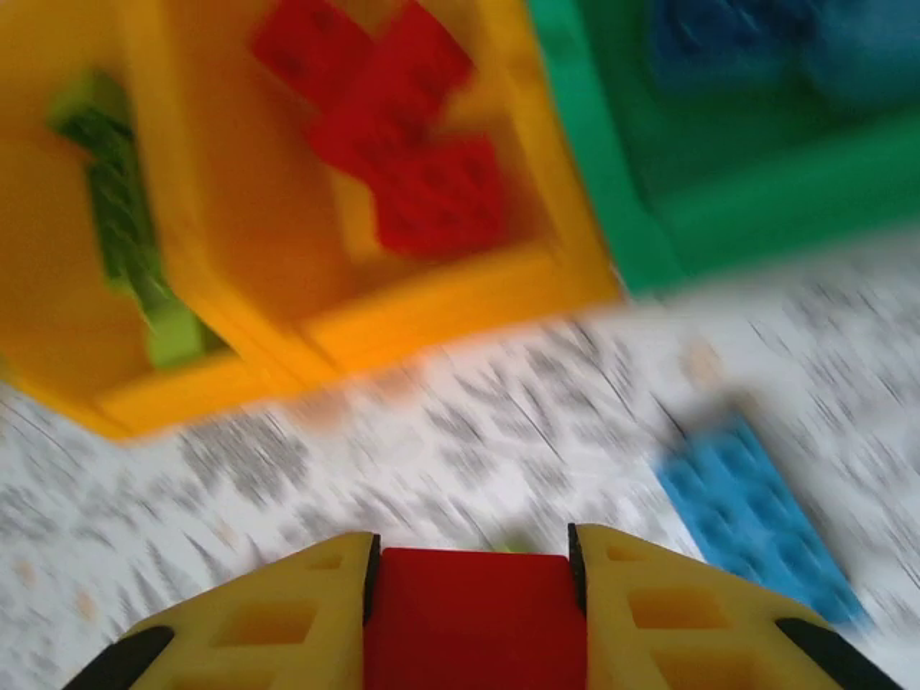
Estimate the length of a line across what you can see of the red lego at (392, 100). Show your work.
Actual span ≈ 6.1 cm
Edge pixels: (340, 168), (446, 30)
Span in the image = √((446 - 340)² + (168 - 30)²) = 174 px
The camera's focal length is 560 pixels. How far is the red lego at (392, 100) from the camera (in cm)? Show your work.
Depth = focal length · actual span / span in the image = 560 · 6.1 / 174 = 19.6 cm
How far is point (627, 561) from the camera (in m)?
0.079
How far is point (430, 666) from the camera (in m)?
0.076
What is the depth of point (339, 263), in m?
0.235
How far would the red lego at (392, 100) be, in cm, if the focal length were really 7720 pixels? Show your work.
Depth = focal length · actual span / span in the image = 7720 · 6.1 / 174 = 270.6 cm
